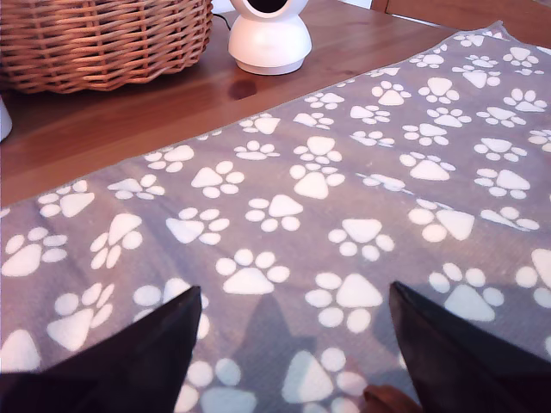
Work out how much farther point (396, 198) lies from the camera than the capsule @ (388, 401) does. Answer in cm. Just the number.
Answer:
10.2
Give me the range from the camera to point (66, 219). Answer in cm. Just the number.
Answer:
21.7
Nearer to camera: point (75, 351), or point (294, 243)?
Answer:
point (75, 351)
